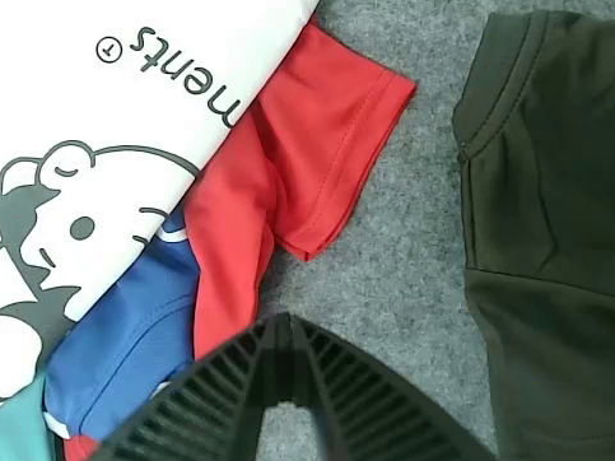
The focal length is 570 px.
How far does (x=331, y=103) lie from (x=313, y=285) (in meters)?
0.09

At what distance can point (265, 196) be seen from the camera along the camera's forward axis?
0.26m

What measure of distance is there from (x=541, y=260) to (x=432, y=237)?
50 millimetres

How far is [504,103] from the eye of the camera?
24.8 centimetres

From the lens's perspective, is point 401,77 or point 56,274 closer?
point 56,274

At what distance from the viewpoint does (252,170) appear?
261 mm

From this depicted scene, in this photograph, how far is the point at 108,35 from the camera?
26.0 centimetres

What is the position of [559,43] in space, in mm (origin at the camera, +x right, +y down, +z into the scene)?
(108, -80, 244)

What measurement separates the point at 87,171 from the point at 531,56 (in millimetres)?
196

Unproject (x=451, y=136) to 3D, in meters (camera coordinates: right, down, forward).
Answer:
(0.069, -0.045, 0.275)

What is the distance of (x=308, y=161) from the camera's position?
0.27 m

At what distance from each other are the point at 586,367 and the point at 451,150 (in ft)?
0.38

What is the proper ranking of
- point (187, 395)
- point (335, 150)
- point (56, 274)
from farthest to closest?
point (335, 150) > point (56, 274) > point (187, 395)

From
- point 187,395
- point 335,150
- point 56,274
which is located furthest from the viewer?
point 335,150

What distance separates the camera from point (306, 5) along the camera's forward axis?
26.5cm

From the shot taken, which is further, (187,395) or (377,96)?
(377,96)

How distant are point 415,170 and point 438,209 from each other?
2.2 centimetres

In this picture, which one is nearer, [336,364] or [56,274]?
[336,364]

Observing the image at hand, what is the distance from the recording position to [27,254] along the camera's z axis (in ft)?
0.78

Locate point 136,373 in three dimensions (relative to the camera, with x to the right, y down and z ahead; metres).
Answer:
(-0.072, 0.061, 0.247)

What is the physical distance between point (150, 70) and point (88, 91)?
29 millimetres

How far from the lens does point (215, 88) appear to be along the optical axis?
25.5cm

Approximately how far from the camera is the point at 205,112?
25.3 cm
